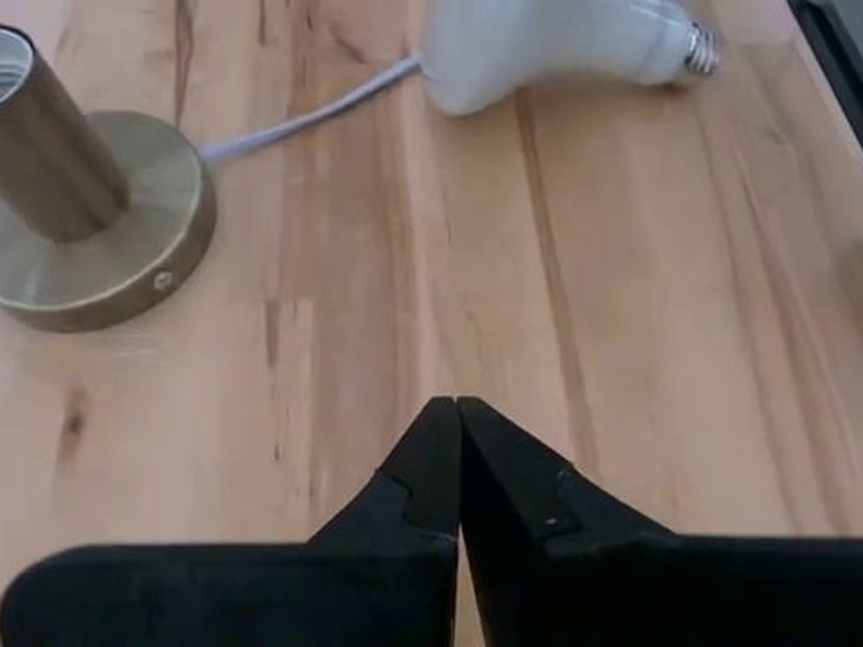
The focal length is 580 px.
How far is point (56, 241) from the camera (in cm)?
22.2
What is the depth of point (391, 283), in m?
0.224
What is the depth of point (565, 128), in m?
0.254
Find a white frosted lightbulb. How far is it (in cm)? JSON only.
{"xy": [500, 42], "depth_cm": 22.1}
